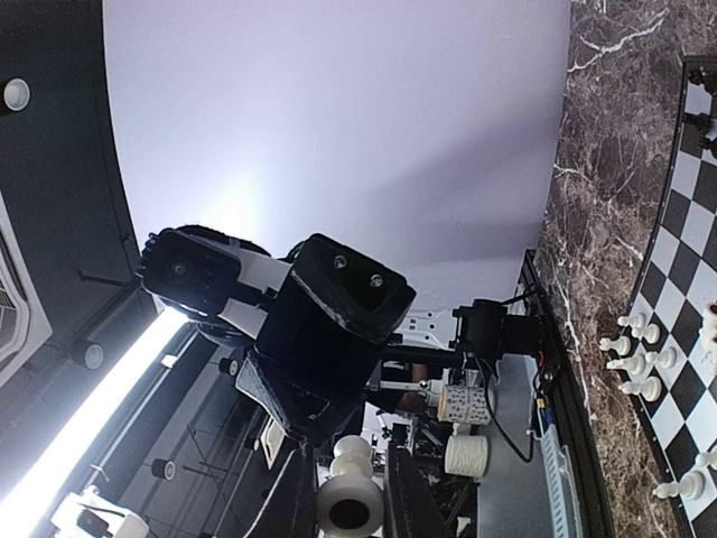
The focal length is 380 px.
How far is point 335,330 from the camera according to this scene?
8.71 inches

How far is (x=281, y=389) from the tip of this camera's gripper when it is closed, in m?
0.085

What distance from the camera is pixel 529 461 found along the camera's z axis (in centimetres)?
48.3

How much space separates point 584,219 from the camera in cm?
44.3

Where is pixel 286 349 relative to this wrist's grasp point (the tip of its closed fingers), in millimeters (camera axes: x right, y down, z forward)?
(-35, -7, 120)

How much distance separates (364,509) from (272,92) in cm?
70.7

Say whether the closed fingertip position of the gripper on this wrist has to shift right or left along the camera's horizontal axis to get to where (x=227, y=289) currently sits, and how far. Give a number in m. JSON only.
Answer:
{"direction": "left", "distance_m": 0.068}

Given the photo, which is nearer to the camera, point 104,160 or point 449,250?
point 449,250

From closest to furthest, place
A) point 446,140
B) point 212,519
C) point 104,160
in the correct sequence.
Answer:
point 446,140 → point 104,160 → point 212,519

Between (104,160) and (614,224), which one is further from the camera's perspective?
(104,160)

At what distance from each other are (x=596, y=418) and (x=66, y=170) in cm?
275.7

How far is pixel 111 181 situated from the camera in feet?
8.135

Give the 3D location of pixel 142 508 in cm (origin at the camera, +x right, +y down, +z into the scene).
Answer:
(-203.9, 236.7, 294.0)

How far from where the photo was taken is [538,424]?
0.506 metres

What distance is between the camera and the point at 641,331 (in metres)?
0.240

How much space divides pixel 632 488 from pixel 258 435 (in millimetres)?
4815

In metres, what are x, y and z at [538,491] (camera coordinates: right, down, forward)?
(0.268, 0.311, 0.433)

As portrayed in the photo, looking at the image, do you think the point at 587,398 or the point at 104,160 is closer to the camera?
the point at 587,398

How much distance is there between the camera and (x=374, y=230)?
0.756m

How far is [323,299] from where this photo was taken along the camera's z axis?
160 mm

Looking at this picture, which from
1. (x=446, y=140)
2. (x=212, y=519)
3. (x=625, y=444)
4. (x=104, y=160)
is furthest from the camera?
(x=212, y=519)

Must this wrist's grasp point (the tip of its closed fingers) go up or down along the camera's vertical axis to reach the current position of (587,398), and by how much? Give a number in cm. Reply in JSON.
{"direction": "down", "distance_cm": 9.7}

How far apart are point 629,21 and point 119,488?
368.6cm

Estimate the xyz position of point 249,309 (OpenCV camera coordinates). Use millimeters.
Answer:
(-59, 24, 224)

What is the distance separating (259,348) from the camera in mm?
210

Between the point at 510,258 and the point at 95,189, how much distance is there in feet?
8.957

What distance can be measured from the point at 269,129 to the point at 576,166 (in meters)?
0.536
